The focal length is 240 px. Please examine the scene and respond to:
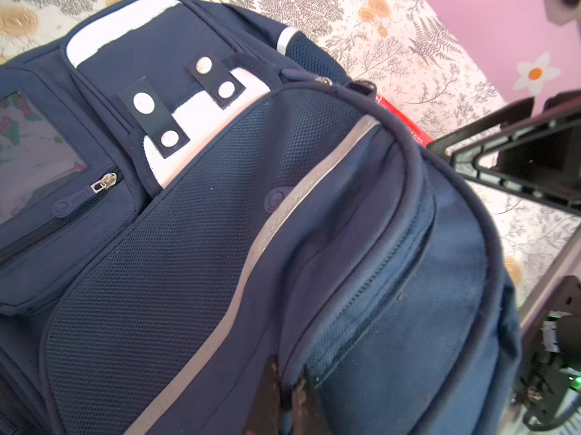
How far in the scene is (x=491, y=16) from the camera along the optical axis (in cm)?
46.9

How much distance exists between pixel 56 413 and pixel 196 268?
116mm

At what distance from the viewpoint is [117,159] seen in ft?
0.65

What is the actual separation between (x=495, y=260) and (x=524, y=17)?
1.913 ft

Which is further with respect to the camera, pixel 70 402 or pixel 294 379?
pixel 70 402

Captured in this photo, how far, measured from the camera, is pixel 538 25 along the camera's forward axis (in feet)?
1.41

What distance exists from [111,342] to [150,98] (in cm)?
18.0

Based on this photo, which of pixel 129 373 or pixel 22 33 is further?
pixel 22 33

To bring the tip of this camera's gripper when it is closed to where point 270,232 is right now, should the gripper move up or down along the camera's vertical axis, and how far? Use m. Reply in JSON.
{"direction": "up", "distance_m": 0.047}

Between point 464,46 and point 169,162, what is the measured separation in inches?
24.32

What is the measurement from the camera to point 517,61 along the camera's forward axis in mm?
465

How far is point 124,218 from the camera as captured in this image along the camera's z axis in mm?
186

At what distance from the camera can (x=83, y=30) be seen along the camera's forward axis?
0.740 feet

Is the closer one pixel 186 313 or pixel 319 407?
pixel 319 407

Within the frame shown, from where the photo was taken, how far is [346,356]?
3.31 inches

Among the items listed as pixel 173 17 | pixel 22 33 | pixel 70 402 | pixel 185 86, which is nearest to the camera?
pixel 70 402

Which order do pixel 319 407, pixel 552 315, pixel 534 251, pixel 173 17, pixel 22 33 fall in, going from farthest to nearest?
pixel 534 251
pixel 552 315
pixel 22 33
pixel 173 17
pixel 319 407

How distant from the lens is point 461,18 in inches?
19.71

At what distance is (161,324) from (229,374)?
0.07 metres

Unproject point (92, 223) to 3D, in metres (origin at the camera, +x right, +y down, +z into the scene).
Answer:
(-0.151, 0.004, 0.183)

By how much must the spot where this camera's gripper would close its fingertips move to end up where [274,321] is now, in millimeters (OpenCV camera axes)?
(-5, -10, 19)

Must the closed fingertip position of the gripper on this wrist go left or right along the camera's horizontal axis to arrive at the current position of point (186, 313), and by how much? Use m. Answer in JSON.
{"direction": "left", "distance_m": 0.065}

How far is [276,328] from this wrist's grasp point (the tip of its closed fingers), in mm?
18

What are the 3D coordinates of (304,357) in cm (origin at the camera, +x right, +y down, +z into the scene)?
(0.4, 4.3, 7.8)

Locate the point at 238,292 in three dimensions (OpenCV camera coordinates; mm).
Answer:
(-29, 39, 133)

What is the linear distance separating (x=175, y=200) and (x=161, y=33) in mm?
166

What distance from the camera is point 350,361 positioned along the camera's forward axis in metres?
0.08
